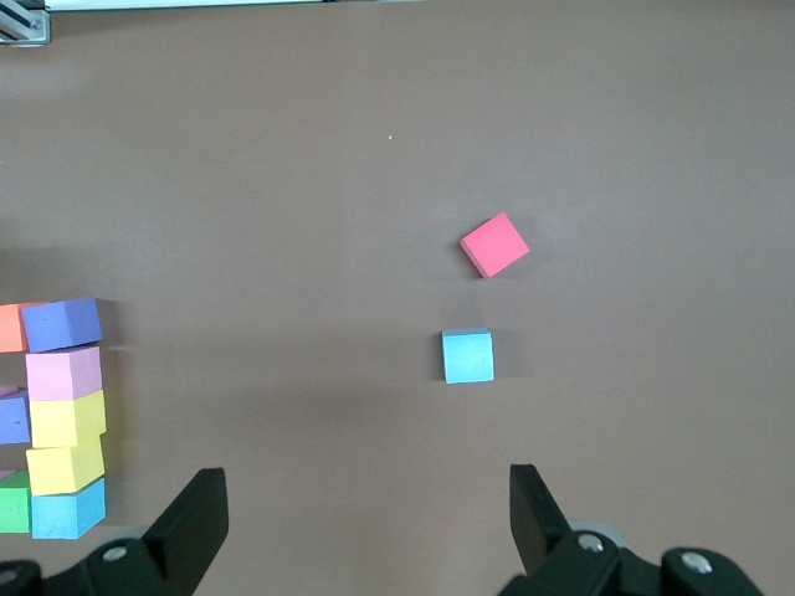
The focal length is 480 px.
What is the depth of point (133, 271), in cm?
67.2
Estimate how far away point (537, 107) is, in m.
0.629
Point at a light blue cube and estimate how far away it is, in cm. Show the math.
Position in the image: (62, 515)
Edges: (64, 494), (76, 538)
Apparent size = sqrt((76 - 64)**2 + (538 - 494)**2) = 46 px
Real size ~ 6.2 cm
Distance from the camera = focal length * real size / apparent size = 480 * 6.2 / 46 = 64.7 cm
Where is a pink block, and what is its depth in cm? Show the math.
Position in the image: (495, 245)
Edges: (472, 260), (517, 231)
Apparent size = sqrt((517 - 472)**2 + (260 - 231)**2) = 54 px
Real size ~ 6.5 cm
Distance from the camera = focal length * real size / apparent size = 480 * 6.5 / 54 = 57.8 cm
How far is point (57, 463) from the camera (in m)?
0.626
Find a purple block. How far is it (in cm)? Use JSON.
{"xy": [15, 419], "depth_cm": 62.7}
